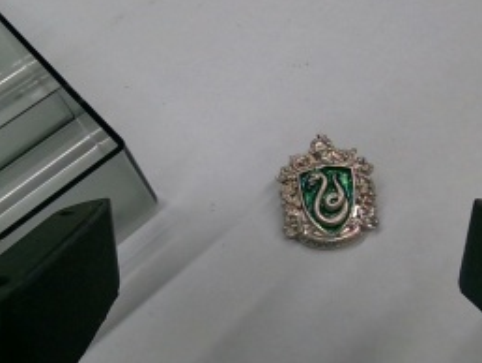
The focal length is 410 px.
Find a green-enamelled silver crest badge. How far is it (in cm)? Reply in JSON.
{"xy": [324, 180], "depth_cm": 14.3}
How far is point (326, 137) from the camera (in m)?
0.150
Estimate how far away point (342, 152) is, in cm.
14.6
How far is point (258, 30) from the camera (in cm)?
19.4
